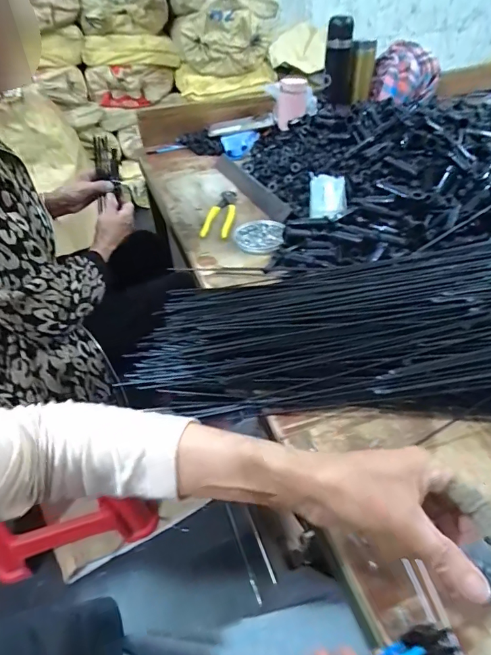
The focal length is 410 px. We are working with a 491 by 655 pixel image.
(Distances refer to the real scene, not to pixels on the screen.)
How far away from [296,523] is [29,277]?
0.692 m

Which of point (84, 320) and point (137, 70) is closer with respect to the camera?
point (84, 320)

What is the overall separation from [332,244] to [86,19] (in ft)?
6.163

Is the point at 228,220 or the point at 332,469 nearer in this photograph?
the point at 332,469

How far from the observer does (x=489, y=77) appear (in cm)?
118.9

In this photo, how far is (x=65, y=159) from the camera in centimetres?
177.0

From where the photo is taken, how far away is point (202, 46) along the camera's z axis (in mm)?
1770

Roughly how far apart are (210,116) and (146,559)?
1.132m

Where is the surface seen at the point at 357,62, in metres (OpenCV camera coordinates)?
(0.277, -0.656, 1.026)

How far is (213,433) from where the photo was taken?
0.315m

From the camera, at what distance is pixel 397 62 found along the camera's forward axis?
105.4 centimetres

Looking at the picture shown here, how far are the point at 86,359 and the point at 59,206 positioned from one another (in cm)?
36.7

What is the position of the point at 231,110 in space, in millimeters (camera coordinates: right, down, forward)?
(-36, -555, 1060)

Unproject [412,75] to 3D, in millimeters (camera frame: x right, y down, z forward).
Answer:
(428, -645, 1058)

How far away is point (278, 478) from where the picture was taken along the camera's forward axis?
0.280 m

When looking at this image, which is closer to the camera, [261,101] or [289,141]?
[289,141]

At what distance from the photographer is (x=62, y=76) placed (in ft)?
6.023

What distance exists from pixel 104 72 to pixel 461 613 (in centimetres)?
226.0

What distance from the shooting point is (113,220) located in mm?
832

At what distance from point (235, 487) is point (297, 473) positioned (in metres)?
0.052

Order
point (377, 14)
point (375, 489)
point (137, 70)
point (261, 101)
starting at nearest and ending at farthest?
point (375, 489), point (261, 101), point (137, 70), point (377, 14)

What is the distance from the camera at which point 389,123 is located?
811 millimetres

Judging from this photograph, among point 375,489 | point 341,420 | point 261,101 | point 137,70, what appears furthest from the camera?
point 137,70
